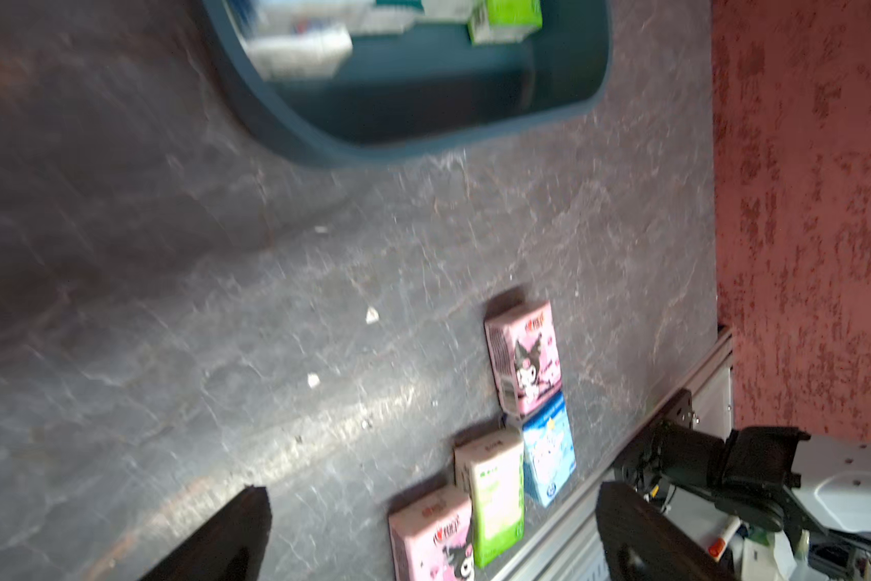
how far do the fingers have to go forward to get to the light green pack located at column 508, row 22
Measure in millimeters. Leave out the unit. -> 217
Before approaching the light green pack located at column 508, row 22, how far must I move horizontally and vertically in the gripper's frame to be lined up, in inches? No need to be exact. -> 2 right, 6 up
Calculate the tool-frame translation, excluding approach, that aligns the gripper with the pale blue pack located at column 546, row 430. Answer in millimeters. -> 90 right, 121 down
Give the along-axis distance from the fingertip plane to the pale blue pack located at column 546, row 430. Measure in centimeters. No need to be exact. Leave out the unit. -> 14
